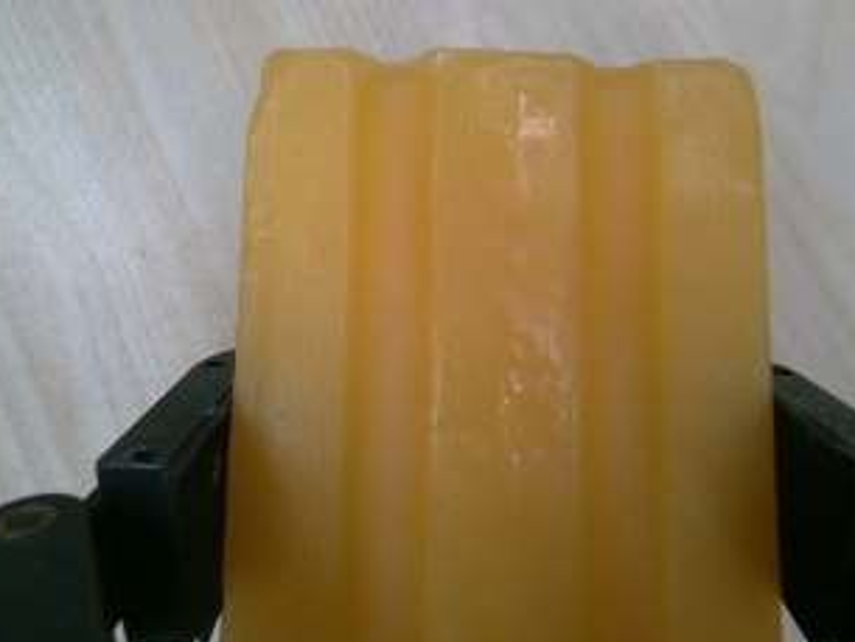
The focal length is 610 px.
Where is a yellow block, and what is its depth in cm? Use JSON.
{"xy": [503, 472], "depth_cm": 7.5}
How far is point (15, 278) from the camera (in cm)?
12.0
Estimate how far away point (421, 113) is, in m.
0.081
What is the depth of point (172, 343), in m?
0.120
